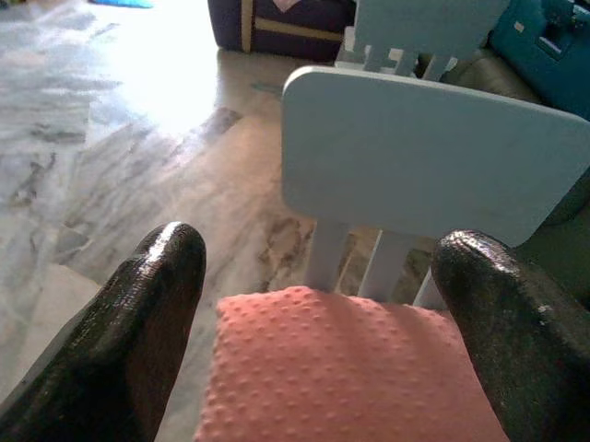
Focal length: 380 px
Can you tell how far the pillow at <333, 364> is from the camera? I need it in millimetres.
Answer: From the viewpoint of this photo, the pillow at <333, 364> is 456 millimetres away.
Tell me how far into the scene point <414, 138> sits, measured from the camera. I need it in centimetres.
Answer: Relative to the camera, point <414, 138> sits at a depth of 43.7 centimetres.
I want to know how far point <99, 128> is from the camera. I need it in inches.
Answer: The range from the camera to point <99, 128> is 52.3 inches.
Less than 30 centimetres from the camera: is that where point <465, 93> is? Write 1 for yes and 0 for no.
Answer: 0
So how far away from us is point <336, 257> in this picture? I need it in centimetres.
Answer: The range from the camera to point <336, 257> is 54.9 centimetres.
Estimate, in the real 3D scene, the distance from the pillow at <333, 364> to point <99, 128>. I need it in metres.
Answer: Between the pillow at <333, 364> and point <99, 128>, the distance is 1.263 metres.
